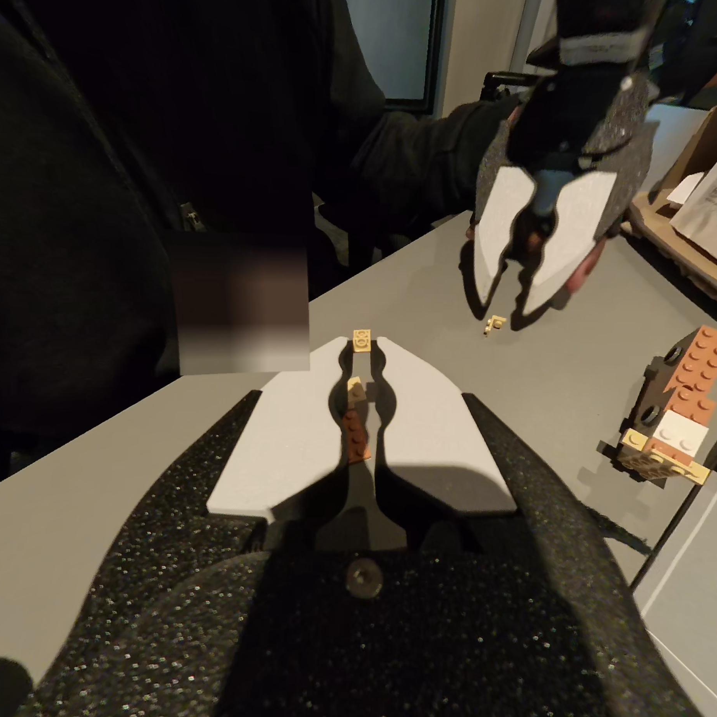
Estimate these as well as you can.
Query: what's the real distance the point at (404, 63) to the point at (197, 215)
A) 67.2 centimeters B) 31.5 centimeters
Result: A
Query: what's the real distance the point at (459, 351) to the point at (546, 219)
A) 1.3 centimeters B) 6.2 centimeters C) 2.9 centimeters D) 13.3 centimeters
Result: D
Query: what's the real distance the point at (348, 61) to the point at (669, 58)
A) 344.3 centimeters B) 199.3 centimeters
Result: B
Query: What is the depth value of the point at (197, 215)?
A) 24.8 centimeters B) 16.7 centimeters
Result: A
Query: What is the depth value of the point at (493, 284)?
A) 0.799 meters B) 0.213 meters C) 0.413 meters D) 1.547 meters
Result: B
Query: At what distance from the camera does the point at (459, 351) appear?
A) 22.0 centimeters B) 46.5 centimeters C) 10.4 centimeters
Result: A
